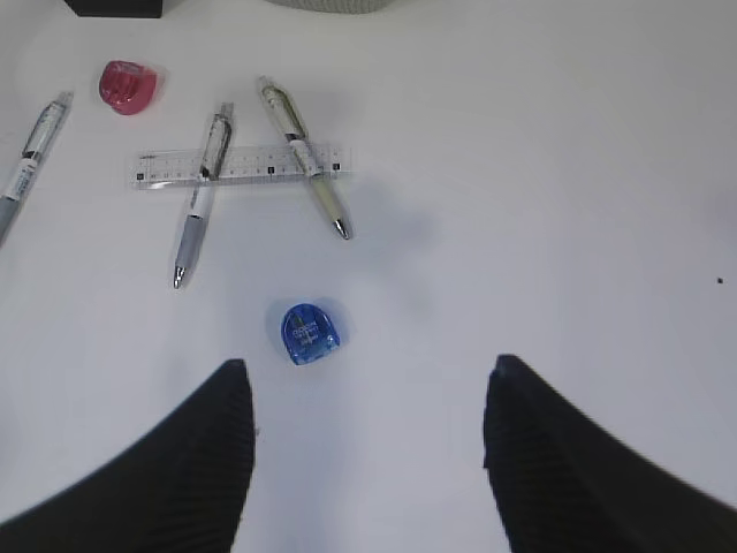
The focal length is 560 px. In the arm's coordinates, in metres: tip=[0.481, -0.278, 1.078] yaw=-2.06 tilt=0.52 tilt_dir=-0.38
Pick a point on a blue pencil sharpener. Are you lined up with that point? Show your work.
Blue pencil sharpener: at (311, 339)
Spot straight below the gripper: (382, 324)
Error right in the picture ~ -0.050 m
Error up in the picture ~ -0.010 m
Picture right, in the arm's axes = (cos(yaw), sin(yaw)) = (cos(-2.06), sin(-2.06)) = (-0.470, -0.883)
Picture up, in the arm's axes = (-sin(yaw), cos(yaw)) = (0.883, -0.470)
Move = error right * picture right + error up * picture up = -0.050 * (-0.470, -0.883) + (-0.010) * (0.883, -0.470) = (0.015, 0.049) m
Target = tip + move = (0.481, -0.278) + (0.015, 0.049) = (0.496, -0.229) m
Length of the move = sqrt(0.015**2 + 0.049**2) = 0.051 m
Lined up (within 0.02 m)? 0.051 >= 0.02, so no
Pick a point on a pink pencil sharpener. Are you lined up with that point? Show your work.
Pink pencil sharpener: at (127, 83)
Spot straight below the gripper: (382, 324)
Error right in the picture ~ -0.195 m
Error up in the picture ~ 0.187 m
Picture right, in the arm's axes = (cos(yaw), sin(yaw)) = (cos(-2.06), sin(-2.06)) = (-0.470, -0.883)
Picture up, in the arm's axes = (-sin(yaw), cos(yaw)) = (0.883, -0.470)
Move = error right * picture right + error up * picture up = -0.195 * (-0.470, -0.883) + 0.187 * (0.883, -0.470) = (0.257, 0.084) m
Target = tip + move = (0.481, -0.278) + (0.257, 0.084) = (0.738, -0.194) m
Length of the move = sqrt(0.257**2 + 0.084**2) = 0.270 m
Lined up (within 0.02 m)? 0.270 >= 0.02, so no
